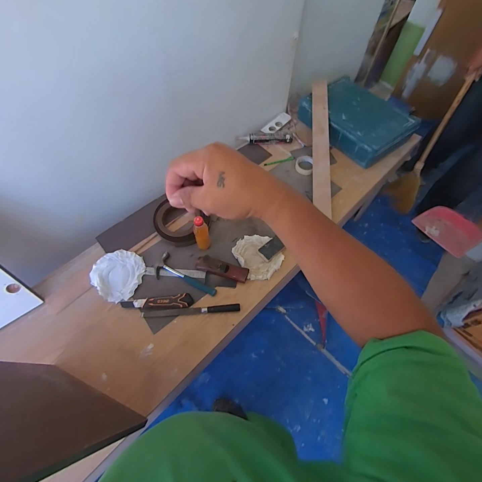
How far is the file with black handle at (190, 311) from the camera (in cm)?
85.2
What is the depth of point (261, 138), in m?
1.210
